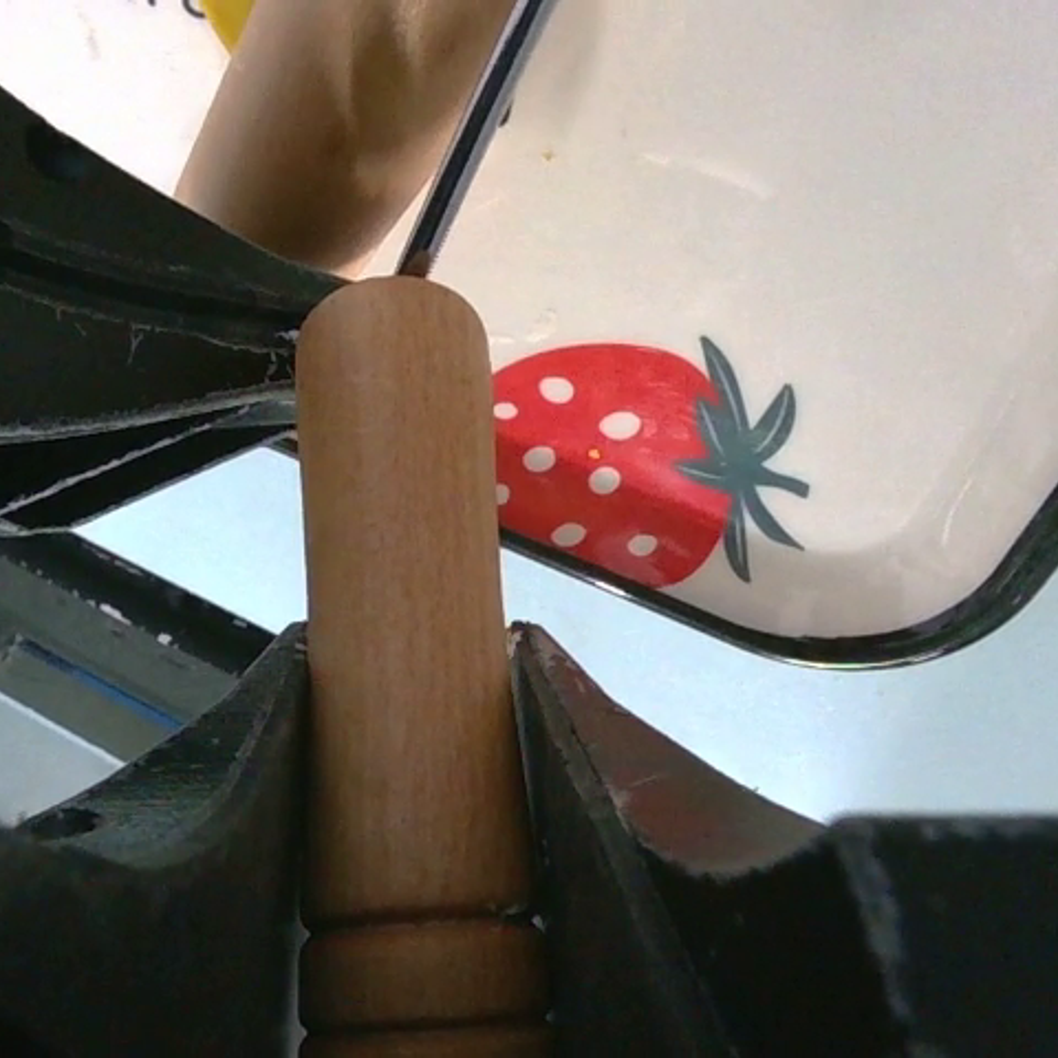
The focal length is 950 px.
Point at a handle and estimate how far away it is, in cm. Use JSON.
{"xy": [422, 957], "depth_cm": 10.0}
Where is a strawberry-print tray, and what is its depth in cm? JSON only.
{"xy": [876, 247], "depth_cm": 16.9}
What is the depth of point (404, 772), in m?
0.108
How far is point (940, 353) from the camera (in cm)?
17.5
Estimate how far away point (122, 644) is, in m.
0.399
